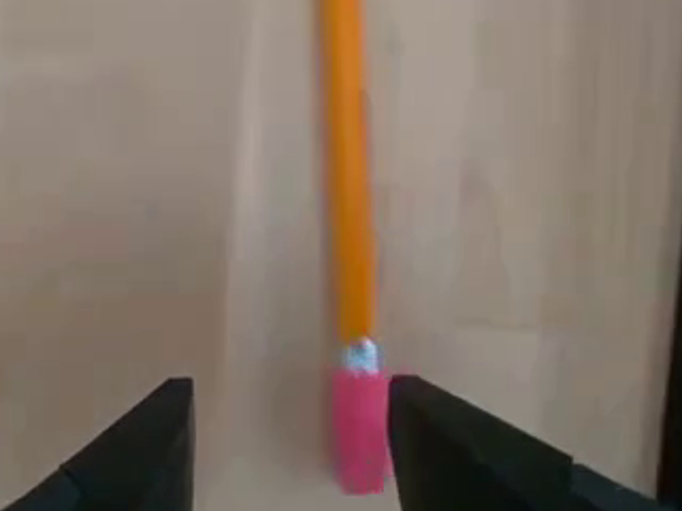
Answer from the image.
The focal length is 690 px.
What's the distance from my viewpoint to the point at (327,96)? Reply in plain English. The z-distance from the camera to the point at (327,96) is 13.8 centimetres.
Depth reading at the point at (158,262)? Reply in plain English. The camera sees the point at (158,262) at a depth of 12.8 centimetres.
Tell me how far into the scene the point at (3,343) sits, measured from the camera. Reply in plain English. The point at (3,343) has a depth from the camera of 12.0 centimetres.
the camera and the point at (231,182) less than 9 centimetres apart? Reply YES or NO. NO
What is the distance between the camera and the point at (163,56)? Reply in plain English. From the lens, the point at (163,56) is about 12.9 centimetres away.
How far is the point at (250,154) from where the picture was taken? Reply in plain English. Looking through the camera, the point at (250,154) is about 13.4 centimetres away.
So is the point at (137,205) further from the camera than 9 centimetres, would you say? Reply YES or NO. YES
